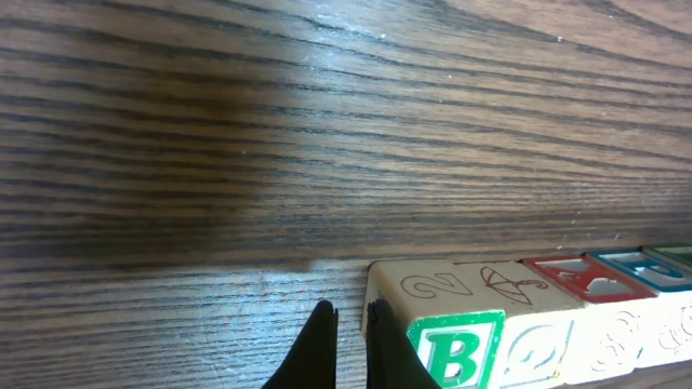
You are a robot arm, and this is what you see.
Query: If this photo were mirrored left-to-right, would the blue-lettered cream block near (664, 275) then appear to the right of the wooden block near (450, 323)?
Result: No
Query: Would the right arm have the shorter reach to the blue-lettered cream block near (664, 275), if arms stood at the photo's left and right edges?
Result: Yes
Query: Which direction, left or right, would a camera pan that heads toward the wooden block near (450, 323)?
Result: Right
